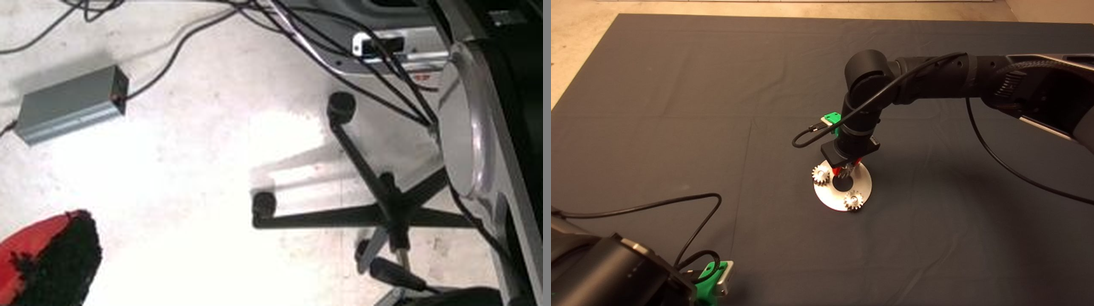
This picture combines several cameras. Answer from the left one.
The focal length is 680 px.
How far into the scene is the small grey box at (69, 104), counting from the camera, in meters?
1.293
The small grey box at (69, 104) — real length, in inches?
9.1
